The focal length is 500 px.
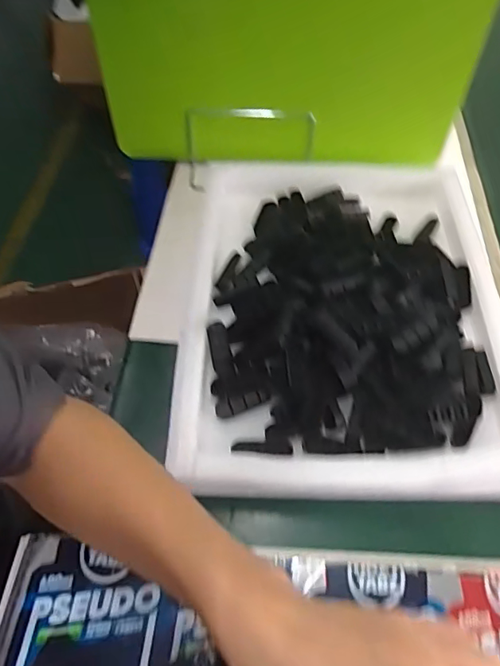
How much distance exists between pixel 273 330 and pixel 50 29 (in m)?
2.089

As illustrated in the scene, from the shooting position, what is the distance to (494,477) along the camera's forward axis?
0.381 m

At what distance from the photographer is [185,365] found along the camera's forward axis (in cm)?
42.8

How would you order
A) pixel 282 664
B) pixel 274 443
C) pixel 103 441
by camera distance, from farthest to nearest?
pixel 274 443 > pixel 103 441 > pixel 282 664

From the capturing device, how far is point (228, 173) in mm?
565

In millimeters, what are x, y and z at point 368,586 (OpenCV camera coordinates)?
(85, 179, 366)

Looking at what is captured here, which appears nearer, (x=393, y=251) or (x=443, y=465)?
(x=443, y=465)

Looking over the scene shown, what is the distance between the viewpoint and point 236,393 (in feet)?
1.381

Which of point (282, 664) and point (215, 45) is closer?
point (282, 664)

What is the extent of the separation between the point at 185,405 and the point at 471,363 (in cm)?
24.6

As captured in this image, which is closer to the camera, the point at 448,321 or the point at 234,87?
the point at 448,321

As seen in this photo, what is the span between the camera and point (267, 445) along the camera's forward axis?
401 mm

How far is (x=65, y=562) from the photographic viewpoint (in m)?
0.373

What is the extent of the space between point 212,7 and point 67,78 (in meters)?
1.882

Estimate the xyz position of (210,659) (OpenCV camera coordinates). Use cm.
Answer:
(-2.5, 21.2, 34.7)

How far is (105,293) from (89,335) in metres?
0.104

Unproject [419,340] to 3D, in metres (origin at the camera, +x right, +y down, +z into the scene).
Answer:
(0.144, 0.006, 0.418)

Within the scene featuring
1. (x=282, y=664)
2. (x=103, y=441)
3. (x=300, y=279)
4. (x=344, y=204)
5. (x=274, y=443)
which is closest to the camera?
(x=282, y=664)

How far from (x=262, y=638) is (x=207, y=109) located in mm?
499

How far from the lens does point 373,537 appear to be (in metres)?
0.403

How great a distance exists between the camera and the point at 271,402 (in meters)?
0.415

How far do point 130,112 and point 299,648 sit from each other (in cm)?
53.8

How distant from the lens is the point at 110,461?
1.125 feet
